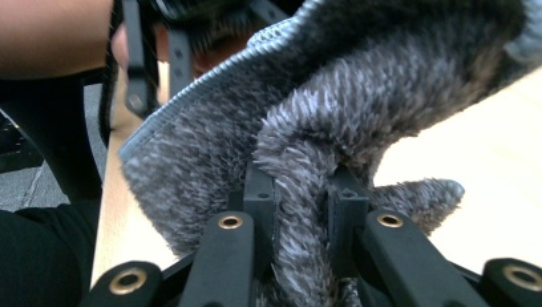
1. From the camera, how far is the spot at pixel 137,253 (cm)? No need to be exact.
21
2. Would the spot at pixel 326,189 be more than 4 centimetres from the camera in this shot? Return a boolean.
true
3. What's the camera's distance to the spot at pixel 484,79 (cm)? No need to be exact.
8
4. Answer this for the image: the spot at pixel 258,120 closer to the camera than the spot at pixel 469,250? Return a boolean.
true
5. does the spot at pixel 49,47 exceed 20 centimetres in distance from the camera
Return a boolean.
true
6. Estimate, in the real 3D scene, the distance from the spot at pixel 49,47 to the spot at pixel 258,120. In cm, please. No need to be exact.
26
